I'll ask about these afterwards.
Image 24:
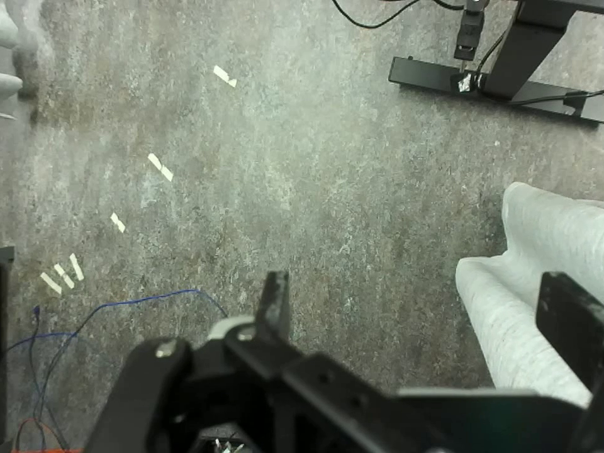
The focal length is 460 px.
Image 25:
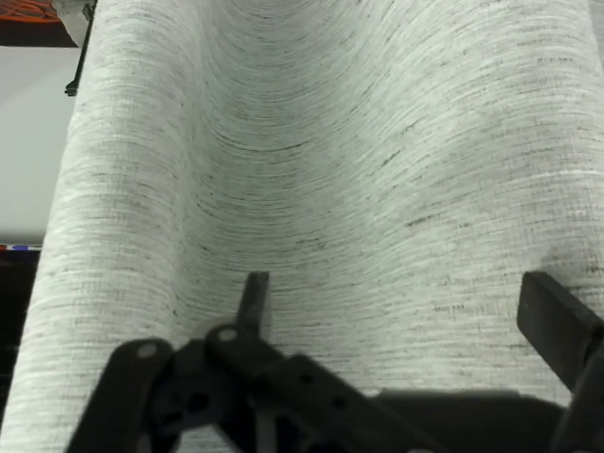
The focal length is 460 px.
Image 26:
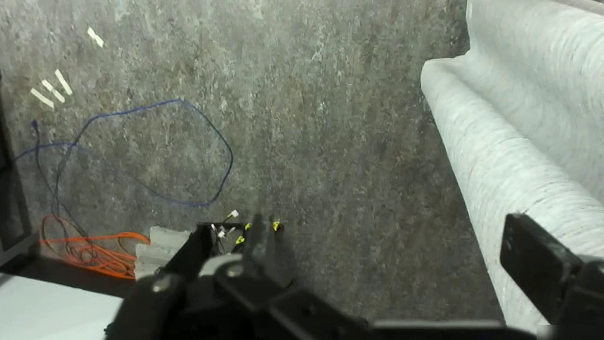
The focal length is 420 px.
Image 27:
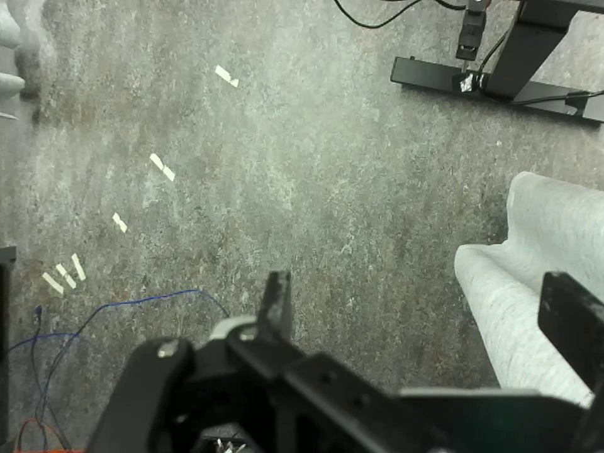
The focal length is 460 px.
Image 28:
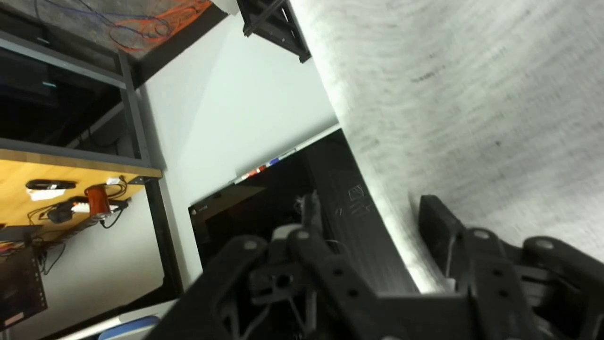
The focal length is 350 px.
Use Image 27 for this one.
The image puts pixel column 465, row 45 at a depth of 1.18 m.
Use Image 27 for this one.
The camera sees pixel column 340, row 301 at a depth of 1.48 m.
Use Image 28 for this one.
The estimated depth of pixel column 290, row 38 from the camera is 1.53 m.
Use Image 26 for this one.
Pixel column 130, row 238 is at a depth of 1.95 m.
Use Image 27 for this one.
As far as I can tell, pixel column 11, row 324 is 1.92 m from the camera.
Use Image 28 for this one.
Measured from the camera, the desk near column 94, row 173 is 1.61 m away.
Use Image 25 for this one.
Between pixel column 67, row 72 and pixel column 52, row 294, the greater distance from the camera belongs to pixel column 67, row 72.
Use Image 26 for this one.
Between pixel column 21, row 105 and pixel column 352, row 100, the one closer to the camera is pixel column 352, row 100.
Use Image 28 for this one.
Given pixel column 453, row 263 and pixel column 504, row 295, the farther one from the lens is pixel column 453, row 263.
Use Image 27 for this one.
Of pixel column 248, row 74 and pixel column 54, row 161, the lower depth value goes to pixel column 248, row 74.
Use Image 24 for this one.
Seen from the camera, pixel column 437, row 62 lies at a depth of 1.34 m.
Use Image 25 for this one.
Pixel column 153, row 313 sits 0.20 m from the camera.
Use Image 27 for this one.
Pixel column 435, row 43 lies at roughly 1.34 m from the camera.
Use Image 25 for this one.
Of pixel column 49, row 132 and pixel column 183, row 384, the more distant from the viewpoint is pixel column 49, row 132.
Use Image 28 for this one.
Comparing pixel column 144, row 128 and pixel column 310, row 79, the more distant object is pixel column 144, row 128.
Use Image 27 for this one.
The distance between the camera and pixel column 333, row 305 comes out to 1.49 m.
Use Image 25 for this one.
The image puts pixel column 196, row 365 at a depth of 0.11 m.
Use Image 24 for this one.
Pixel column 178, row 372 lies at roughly 0.10 m from the camera.
